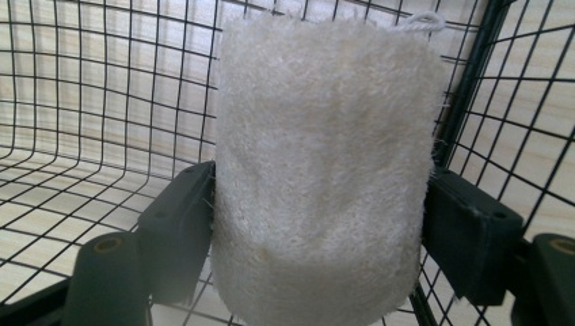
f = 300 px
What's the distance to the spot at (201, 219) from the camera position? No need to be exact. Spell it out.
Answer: Eight centimetres.
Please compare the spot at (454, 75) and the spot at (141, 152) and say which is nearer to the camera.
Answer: The spot at (454, 75).
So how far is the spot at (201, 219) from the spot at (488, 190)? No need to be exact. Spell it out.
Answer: Thirteen centimetres.
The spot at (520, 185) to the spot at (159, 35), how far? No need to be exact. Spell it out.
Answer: Eighteen centimetres.
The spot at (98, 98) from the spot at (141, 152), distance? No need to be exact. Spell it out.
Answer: Three centimetres.
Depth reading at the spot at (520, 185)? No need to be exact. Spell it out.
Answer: Thirteen centimetres.
